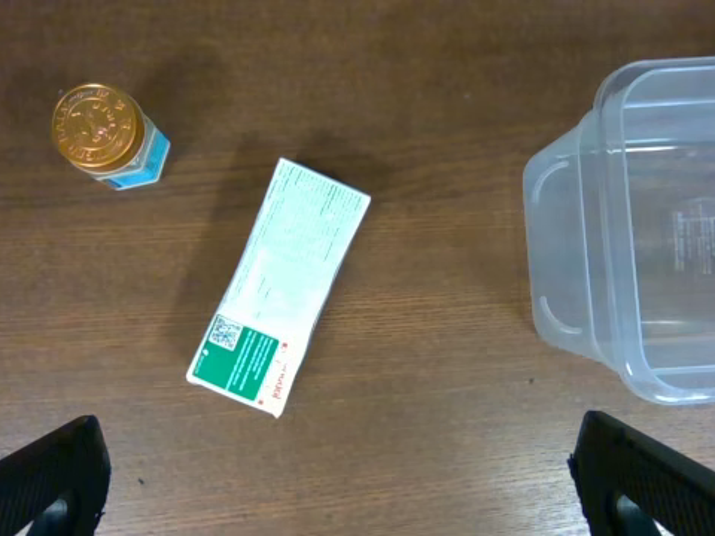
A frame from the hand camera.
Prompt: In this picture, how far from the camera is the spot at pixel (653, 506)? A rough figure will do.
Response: 7 cm

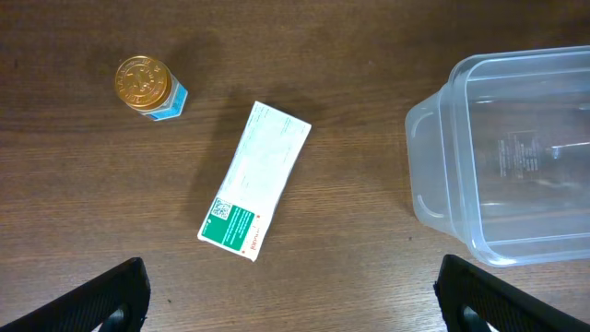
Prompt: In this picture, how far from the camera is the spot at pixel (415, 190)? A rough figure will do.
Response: 27 cm

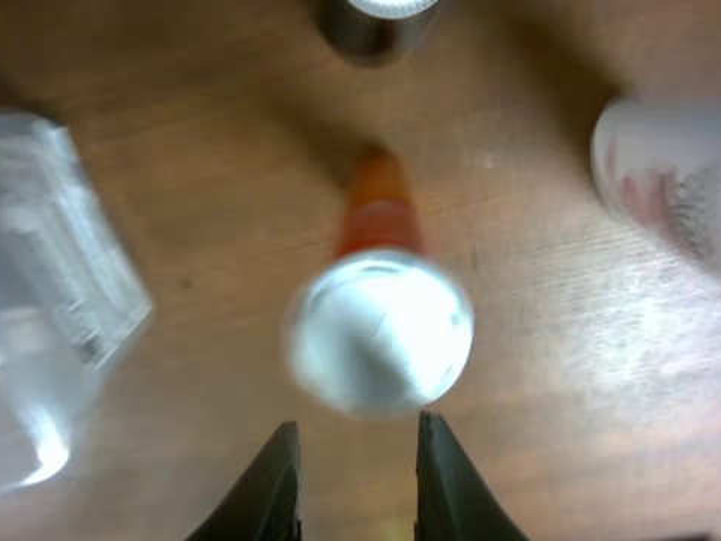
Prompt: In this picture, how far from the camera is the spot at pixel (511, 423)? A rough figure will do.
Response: 27 cm

